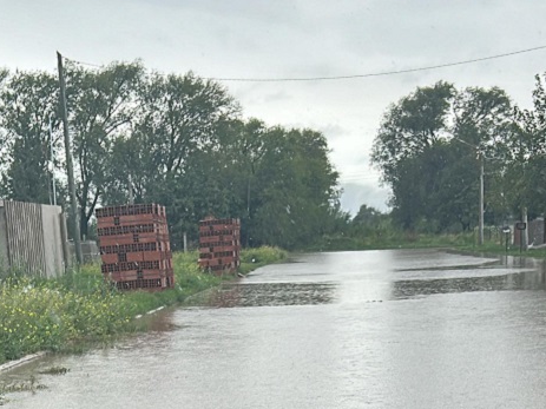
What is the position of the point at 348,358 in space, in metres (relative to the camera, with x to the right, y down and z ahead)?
(0.91, 1.86, 11.19)

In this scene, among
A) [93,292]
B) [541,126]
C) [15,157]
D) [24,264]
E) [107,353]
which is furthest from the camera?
[15,157]

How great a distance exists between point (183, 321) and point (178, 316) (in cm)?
115

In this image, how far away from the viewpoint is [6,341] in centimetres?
1257

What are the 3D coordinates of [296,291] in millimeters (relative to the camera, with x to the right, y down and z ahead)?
(620, 2291, 24511)

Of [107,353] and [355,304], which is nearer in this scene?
[107,353]

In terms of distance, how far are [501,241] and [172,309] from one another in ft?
177

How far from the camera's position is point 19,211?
25.9 m

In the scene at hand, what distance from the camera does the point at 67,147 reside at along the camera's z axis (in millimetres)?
31278

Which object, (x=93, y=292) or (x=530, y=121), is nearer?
(x=93, y=292)

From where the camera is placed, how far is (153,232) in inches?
880

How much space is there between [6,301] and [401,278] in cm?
1642

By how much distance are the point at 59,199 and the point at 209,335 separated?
6425 centimetres

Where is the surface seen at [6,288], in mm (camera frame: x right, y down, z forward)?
(-4675, 1471, 16576)

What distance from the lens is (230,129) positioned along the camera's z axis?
79.7 metres

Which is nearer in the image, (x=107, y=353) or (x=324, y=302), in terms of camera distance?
(x=107, y=353)

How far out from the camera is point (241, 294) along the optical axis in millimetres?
24813

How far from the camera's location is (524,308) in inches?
665

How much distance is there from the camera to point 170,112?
3065 inches

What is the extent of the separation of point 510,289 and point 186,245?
59552 mm

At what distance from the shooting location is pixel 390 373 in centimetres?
995

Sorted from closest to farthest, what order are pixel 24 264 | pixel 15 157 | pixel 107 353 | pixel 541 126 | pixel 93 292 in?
1. pixel 107 353
2. pixel 93 292
3. pixel 24 264
4. pixel 541 126
5. pixel 15 157

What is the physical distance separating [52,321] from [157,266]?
849 centimetres
